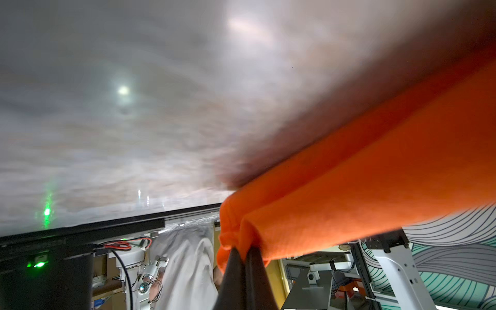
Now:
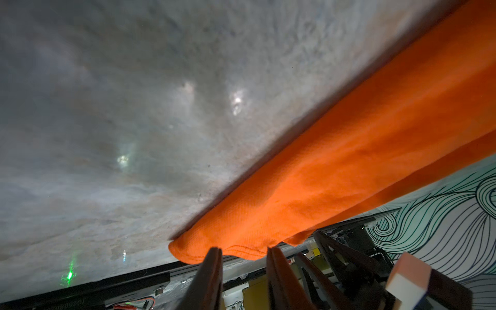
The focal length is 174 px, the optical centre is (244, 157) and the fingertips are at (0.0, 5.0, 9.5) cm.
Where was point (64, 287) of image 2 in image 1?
[41, 228]
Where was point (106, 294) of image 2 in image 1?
[92, 236]
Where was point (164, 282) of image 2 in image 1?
[160, 227]
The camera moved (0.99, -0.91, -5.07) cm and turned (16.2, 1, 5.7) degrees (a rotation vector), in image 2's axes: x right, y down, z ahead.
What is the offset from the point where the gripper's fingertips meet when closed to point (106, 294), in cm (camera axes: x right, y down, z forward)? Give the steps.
Match in image 1: (92, 236)
Lens distortion: small
Without the rotation = (92, 236) rotated by (-16.2, -1, -5.7) degrees = (66, 329)
Parallax in x = 66 - 106 = -40 px
Pixels from centre = 66 - 244 = -178 px
Depth = (focal length * move right - pixels from centre * move ahead) / parallax = (174 * 0.99 - (-178) * (-5.07)) / (-40) = (172.26 - 902.46) / (-40) = -730.2 / (-40) = 18.3 cm
Right of the camera ≈ -14.7 cm
Down from the camera ≈ 13.5 cm
Offset = (right, down, depth) - fingertips = (-14.7, 13.5, 18.3) - (0.0, 5.0, 9.5) = (-14.7, 8.5, 8.8) cm
Would closing now pinch that exact spot? no
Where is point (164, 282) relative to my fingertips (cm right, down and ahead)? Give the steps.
Match in image 1: (160, 227)
Lens distortion: small, but non-square pixels can throw off triangulation
Estimated depth ≈ 20.4 cm
Right of the camera ≈ -9.4 cm
Down from the camera ≈ 13.7 cm
Offset = (right, down, depth) - fingertips = (-9.4, 13.7, 20.4) - (0.0, 5.0, 9.5) = (-9.4, 8.7, 10.9) cm
Would closing now pinch that exact spot? no
